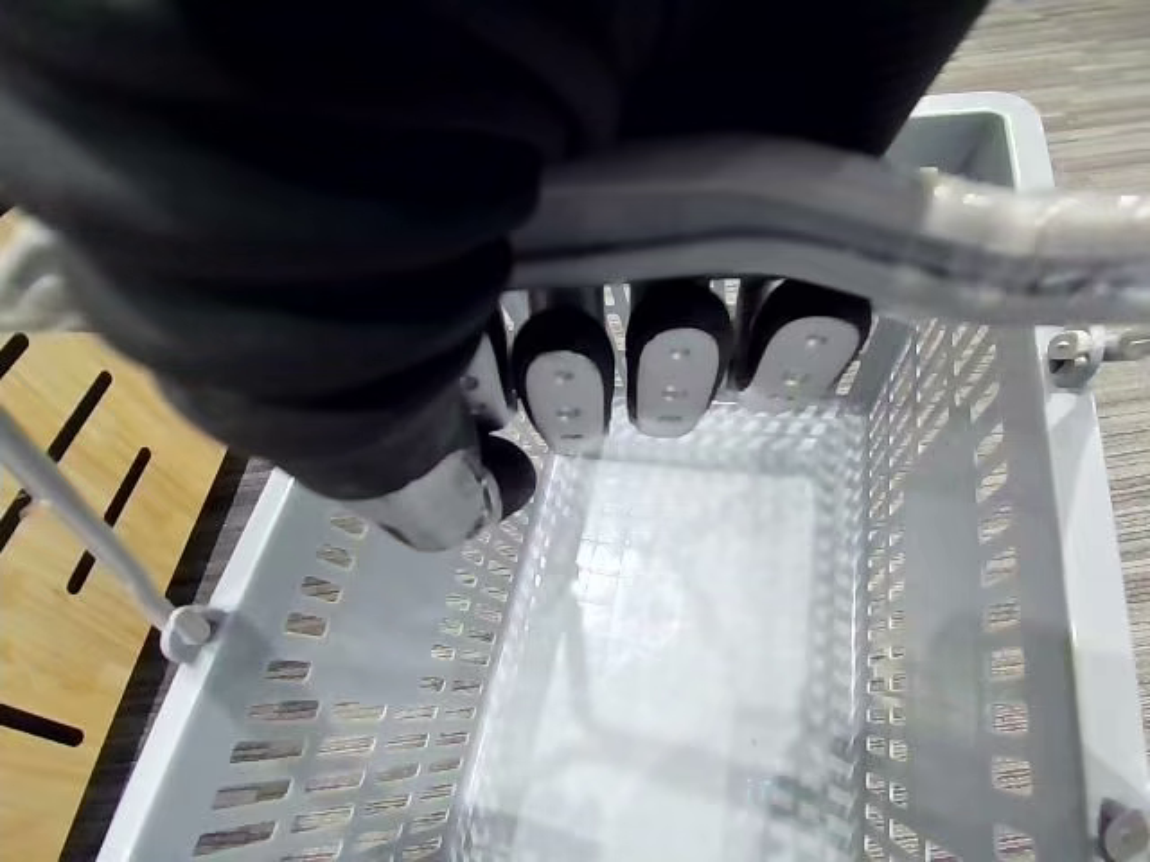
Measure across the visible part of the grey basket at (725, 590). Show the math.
Real size ≈ 25.1 cm
Edge pixels: (218, 590), (1122, 590)
Size in the image = 1122 - 218 = 904 px
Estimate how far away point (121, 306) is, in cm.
5.0
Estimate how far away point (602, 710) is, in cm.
34.1
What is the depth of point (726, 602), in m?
0.352
